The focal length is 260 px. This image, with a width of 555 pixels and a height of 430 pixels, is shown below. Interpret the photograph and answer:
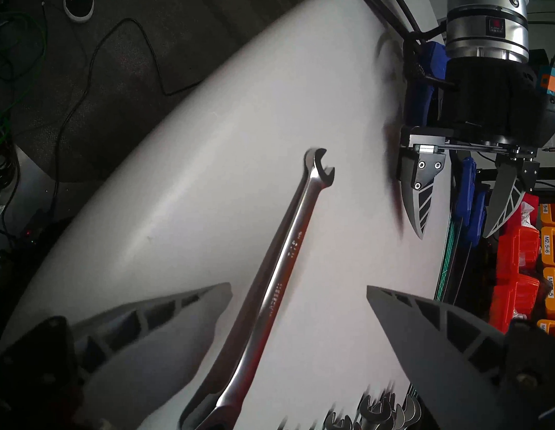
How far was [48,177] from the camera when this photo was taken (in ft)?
2.09

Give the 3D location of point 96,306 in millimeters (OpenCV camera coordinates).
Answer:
(-61, 30, 77)

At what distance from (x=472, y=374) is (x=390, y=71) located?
268 mm

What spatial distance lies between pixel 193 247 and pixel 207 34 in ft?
4.04

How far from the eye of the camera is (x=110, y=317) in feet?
0.23

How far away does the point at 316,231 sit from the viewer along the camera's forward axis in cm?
15.5

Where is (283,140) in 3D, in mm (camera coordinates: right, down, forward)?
(3, -40, 135)

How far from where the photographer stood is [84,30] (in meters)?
0.70

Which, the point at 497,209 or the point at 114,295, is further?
the point at 497,209

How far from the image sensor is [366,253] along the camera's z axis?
20.0 cm

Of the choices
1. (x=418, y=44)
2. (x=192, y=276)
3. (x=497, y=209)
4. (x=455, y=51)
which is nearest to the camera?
(x=192, y=276)

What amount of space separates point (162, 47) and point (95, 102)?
340 mm

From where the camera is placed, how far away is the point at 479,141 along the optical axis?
0.19 metres

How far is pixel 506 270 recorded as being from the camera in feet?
1.17

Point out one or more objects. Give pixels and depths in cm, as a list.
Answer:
- tabletop (182, 168): 9.9 cm

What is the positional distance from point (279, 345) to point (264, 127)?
0.382 ft

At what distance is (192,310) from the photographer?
0.08m

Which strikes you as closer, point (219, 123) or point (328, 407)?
point (219, 123)
